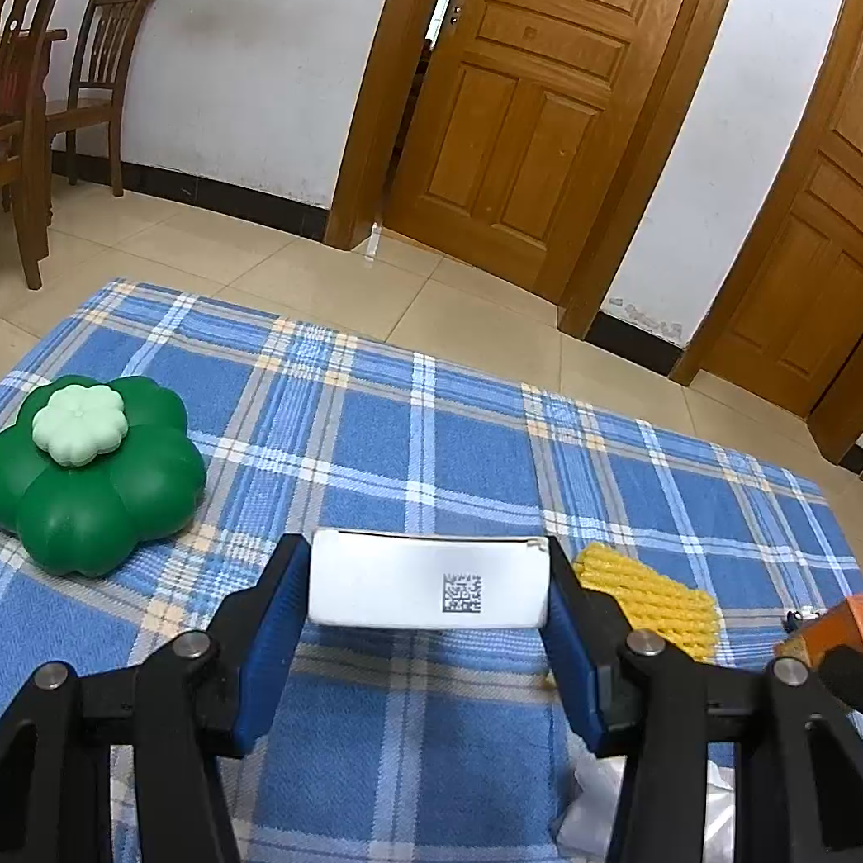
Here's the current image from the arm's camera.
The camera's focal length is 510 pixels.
The estimated length of the white box is 5 centimetres.
Comparing the white box with the green toy, the nearer to the camera is the white box.
